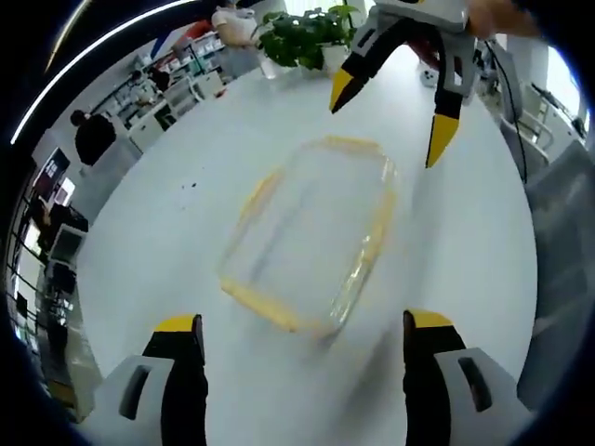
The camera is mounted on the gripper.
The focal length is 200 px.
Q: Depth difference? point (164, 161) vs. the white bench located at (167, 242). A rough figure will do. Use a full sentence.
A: The distance from the camera to point (164, 161) minus the distance to the white bench located at (167, 242) comes out to 20 cm.
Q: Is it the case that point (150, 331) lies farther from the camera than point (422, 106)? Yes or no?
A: No
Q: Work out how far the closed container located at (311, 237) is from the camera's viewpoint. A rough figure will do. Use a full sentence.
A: In this image, the depth of the closed container located at (311, 237) is roughly 22 cm.
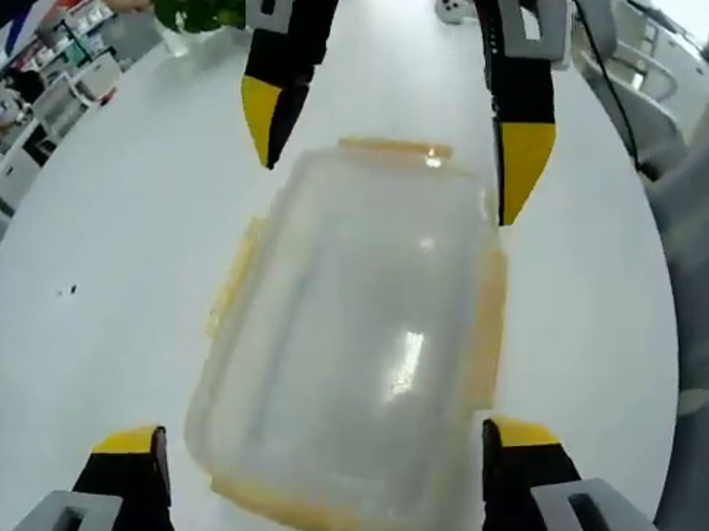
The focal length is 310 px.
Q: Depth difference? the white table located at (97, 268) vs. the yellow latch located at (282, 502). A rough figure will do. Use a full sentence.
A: The distance from the camera to the white table located at (97, 268) minus the distance to the yellow latch located at (282, 502) comes out to 12 cm.
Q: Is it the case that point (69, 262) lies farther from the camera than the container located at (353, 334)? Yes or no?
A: Yes
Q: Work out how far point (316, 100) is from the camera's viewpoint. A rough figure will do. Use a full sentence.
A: In this image, the depth of point (316, 100) is roughly 32 cm.
